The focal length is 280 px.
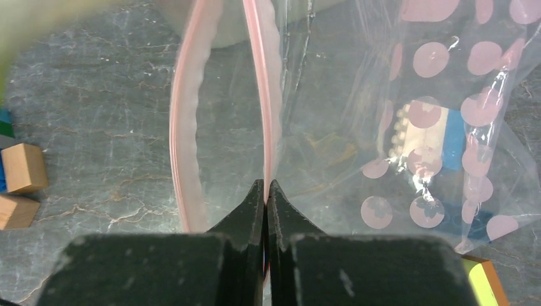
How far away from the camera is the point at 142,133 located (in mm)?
325

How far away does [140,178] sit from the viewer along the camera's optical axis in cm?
31.4

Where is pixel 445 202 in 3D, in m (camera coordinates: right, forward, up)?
(0.187, 0.290, -0.051)

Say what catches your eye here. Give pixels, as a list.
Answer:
- zipper [180,127]

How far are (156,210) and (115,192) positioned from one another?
0.05 meters

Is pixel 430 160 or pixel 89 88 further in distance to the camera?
pixel 89 88

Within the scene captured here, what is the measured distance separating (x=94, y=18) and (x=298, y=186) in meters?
0.34

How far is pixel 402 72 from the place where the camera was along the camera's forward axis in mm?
310

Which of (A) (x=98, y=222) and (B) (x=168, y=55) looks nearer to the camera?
(A) (x=98, y=222)

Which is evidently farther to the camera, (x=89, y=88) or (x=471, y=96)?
(x=89, y=88)

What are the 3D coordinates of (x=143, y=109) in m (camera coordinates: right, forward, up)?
(-0.152, 0.331, 0.053)

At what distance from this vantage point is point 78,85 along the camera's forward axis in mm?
340

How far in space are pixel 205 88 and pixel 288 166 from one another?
139 millimetres

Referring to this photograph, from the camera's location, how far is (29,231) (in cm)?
30.5

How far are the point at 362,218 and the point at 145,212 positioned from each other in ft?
0.78

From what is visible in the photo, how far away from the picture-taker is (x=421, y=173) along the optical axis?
0.963ft

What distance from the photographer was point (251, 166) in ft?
1.02

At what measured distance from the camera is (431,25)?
1.008 feet
